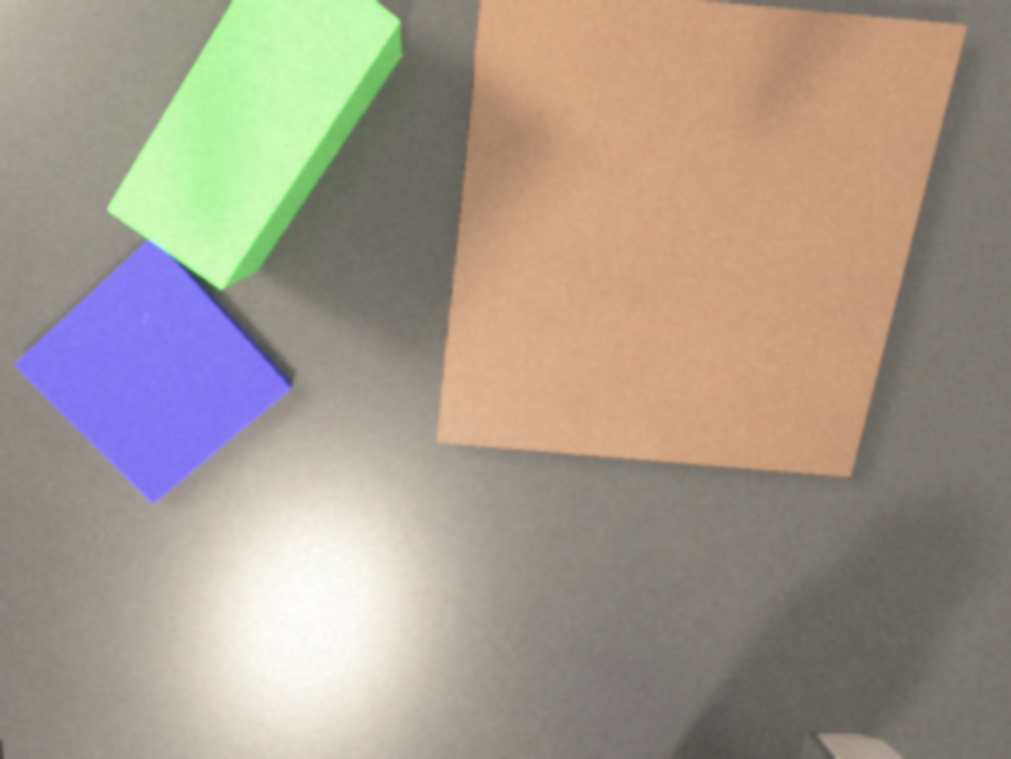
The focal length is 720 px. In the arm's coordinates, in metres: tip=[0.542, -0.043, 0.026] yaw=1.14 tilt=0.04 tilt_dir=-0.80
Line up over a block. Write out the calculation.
Block: pixel (255, 129)
Where the gripper would land: (408, 443)
Error right in the image ≈ -0.027 m
Error up in the image ≈ 0.072 m
Image right, in the arm's axes = (cos(yaw), sin(yaw)) = (cos(1.14), sin(1.14)) = (0.418, 0.909)
Image up, in the arm's axes = (-sin(yaw), cos(yaw)) = (-0.909, 0.418)
Move = error right × image right + error up × image up = -0.027 × (0.418, 0.909) + 0.072 × (-0.909, 0.418) = (-0.077, 0.006) m
Goal = tip + move = (0.542, -0.043) + (-0.077, 0.006) = (0.465, -0.037) m
Length of the move = √((-0.077)² + 0.006²) = 0.077 m
Lined up already (within 0.02 m)? 0.077 ≥ 0.02, so no
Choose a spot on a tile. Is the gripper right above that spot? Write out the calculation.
Tile: pixel (154, 372)
Where the gripper would land: (408, 443)
Error right in the image ≈ -0.061 m
Error up in the image ≈ 0.019 m
Image right, in the arm's axes = (cos(yaw), sin(yaw)) = (cos(1.14), sin(1.14)) = (0.418, 0.909)
Image up, in the arm's axes = (-sin(yaw), cos(yaw)) = (-0.909, 0.418)
Move = error right × image right + error up × image up = -0.061 × (0.418, 0.909) + 0.019 × (-0.909, 0.418) = (-0.043, -0.048) m
Goal = tip + move = (0.542, -0.043) + (-0.043, -0.048) = (0.499, -0.091) m
Length of the move = √((-0.043)² + (-0.048)²) = 0.064 m
Lined up (within 0.02 m)? 0.064 ≥ 0.02, so no
